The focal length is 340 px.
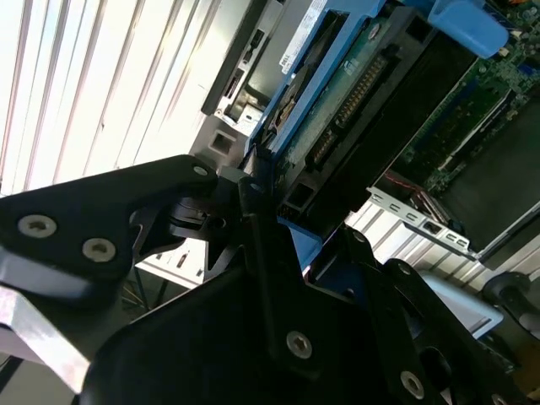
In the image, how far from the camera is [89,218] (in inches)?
3.01

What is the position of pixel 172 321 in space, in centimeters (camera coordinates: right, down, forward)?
(-1.9, 2.4, 6.7)

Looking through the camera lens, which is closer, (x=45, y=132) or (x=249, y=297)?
(x=249, y=297)

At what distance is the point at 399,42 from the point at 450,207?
1.407ft

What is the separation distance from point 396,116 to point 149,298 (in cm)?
171.3

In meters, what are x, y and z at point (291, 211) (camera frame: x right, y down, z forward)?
(0.009, 0.005, 0.132)

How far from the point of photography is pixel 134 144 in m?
0.495

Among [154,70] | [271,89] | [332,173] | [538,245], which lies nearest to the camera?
[332,173]

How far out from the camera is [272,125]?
194 mm

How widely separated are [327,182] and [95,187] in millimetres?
78

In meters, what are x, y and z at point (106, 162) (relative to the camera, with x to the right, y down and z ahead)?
(-0.249, -0.058, 0.511)

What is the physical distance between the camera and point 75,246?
0.069 meters

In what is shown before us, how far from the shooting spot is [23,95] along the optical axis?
46.1 cm

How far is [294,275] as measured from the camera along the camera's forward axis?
86 mm

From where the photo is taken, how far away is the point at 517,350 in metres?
1.925

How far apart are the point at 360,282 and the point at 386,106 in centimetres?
5.8

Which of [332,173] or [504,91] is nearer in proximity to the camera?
[332,173]

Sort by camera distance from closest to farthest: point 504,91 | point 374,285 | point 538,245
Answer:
point 374,285 < point 504,91 < point 538,245

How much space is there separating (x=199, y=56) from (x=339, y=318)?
16.45 inches

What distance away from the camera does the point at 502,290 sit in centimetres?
60.5

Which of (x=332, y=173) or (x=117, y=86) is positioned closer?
(x=332, y=173)

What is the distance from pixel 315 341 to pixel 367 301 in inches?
1.08

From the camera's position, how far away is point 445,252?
58.3 cm
